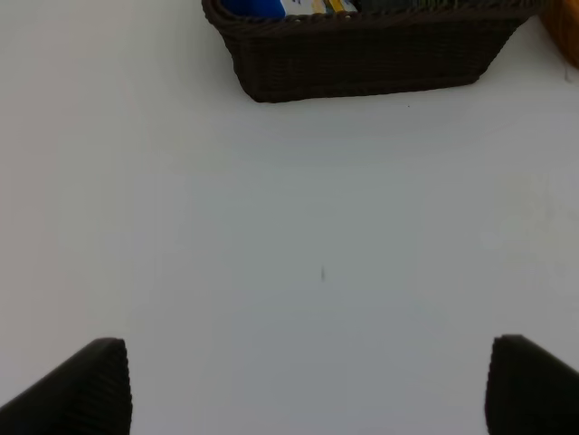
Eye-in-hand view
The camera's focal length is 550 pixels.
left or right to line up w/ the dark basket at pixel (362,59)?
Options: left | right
right
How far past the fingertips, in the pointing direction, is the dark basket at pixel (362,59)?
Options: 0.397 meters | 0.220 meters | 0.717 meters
0.397 meters
